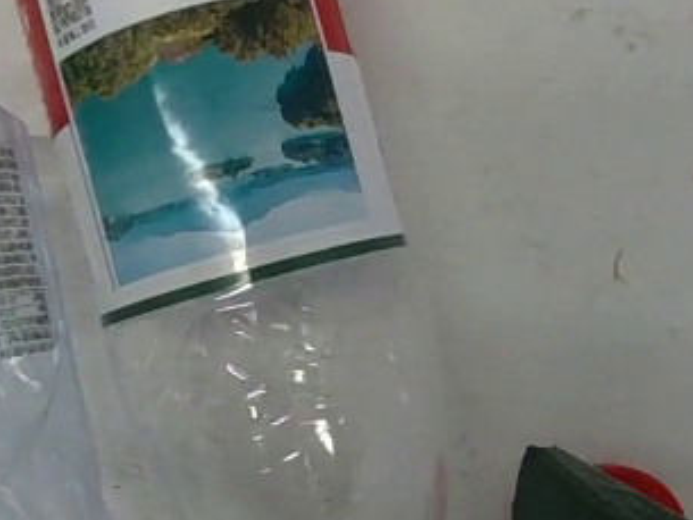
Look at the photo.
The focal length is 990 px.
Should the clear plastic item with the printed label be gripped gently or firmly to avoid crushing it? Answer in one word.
Gently

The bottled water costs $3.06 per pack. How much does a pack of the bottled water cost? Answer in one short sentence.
A pack costs $3.06.

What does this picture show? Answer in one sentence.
Clear plastic items, one with a label showing a lake scene upside down, lie on a pale surface, with a dark green and red object in the bottom right corner.

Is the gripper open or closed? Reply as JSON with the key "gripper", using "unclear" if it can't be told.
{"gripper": "unclear"}

Work out how far point column 264, row 80 is from the camera's viewpoint. Use centimeters. Digits only.
17.3

Compare point column 437, row 101 with the spot at column 26, row 498: which one is closer to the camera?
spot at column 26, row 498

I need to know: is point column 478, row 393 over 10 centimeters from the camera?
Yes

